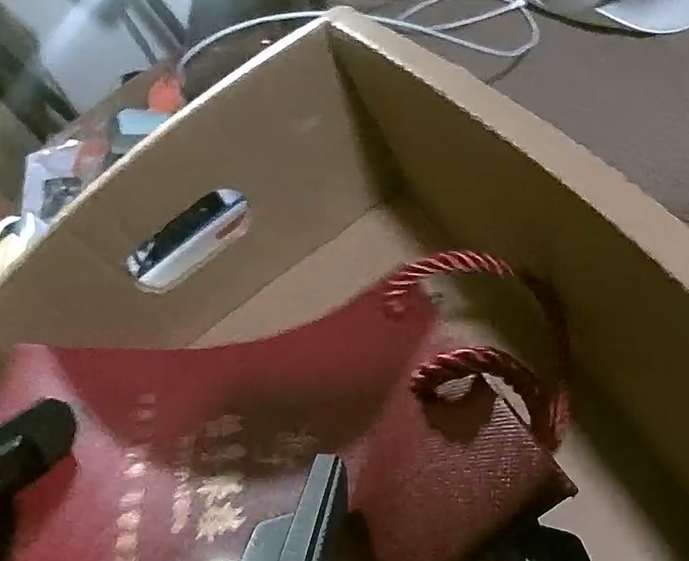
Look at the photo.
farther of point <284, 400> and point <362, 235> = point <362, 235>
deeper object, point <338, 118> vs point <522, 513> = point <338, 118>
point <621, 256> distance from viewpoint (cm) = 11.2
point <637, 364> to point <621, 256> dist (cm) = 4.2
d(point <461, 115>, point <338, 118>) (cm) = 11.6
